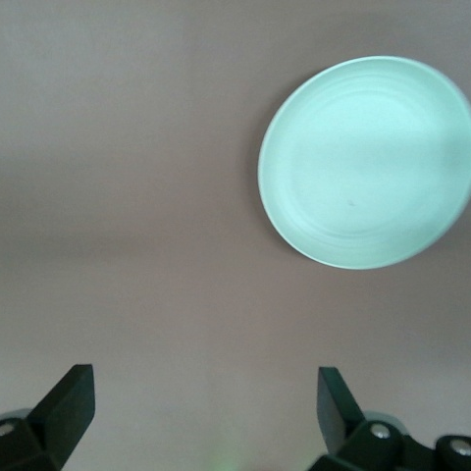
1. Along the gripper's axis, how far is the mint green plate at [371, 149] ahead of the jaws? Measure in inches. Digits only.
10.4
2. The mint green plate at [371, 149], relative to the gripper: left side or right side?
right
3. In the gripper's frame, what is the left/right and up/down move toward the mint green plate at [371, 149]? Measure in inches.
right 6.4, up 4.9
